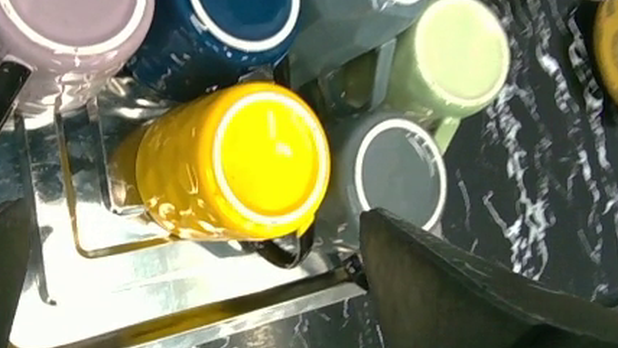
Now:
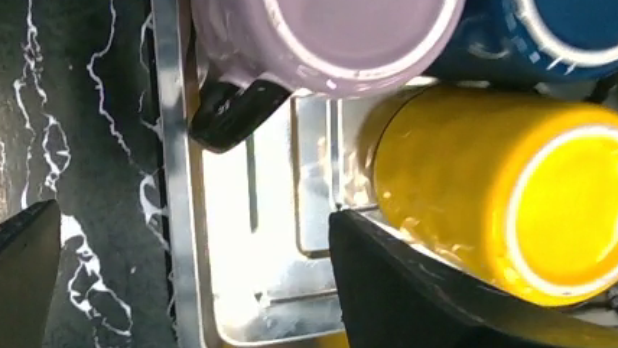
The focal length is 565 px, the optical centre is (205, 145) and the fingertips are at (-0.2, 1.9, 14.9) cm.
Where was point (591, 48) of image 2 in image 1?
[251, 39]
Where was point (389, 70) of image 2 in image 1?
[102, 48]
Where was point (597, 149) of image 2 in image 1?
[271, 110]
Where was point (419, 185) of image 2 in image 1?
[163, 172]
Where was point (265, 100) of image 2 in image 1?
[12, 81]
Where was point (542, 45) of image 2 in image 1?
[215, 36]
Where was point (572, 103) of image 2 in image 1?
[252, 82]
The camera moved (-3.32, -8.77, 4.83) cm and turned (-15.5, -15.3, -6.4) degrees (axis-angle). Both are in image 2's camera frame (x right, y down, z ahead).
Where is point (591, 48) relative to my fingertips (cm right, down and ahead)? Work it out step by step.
Same point in image 1: (251, 39)
Lens distortion: small
With the camera's turn undone = (251, 39) rotated by (15.5, 15.3, 6.4) degrees = (447, -130)
Disparity in y = -130 - 48 = -178 px
Pixels from centre = -130 - 145 = -275 px
Depth = (focal length * move down - pixels from centre * move ahead) / disparity = (565 * (-8.77) - (-275) * 4.83) / (-178) = (-4955.05 - (-1328.25)) / (-178) = -3626.8 / (-178) = 20.4 cm
Right of the camera: about 14.1 cm
Down from the camera: about -3.6 cm
Offset = (right, down, depth) - fingertips = (14.1, -3.6, 20.4) - (-0.2, 1.9, 14.9) = (14.3, -5.5, 5.5) cm
If I closed now, would that point be between the fingertips? no
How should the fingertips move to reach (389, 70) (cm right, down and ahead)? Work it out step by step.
Same point in image 1: (102, 48)
Lens distortion: small
With the camera's turn undone = (102, 48) rotated by (15.5, 15.3, 6.4) degrees = (274, -123)
Disparity in y = -123 - 70 = -193 px
Pixels from centre = -123 - 145 = -268 px
Depth = (focal length * move down - pixels from centre * move ahead) / disparity = (565 * (-8.77) - (-268) * 4.83) / (-193) = (-4955.05 - (-1294.44)) / (-193) = -3660.61 / (-193) = 19.0 cm
Right of the camera = (x - centre x) * depth / focal length = (389 - 205) * 19.0 / 565 = 6.2 cm
Down from the camera = (y - centre y) * depth / focal length = (70 - 145) * 19.0 / 565 = -2.5 cm
Offset = (right, down, depth) - fingertips = (6.2, -2.5, 19.0) - (-0.2, 1.9, 14.9) = (6.4, -4.4, 4.1) cm
If I closed now, would that point be between the fingertips? no
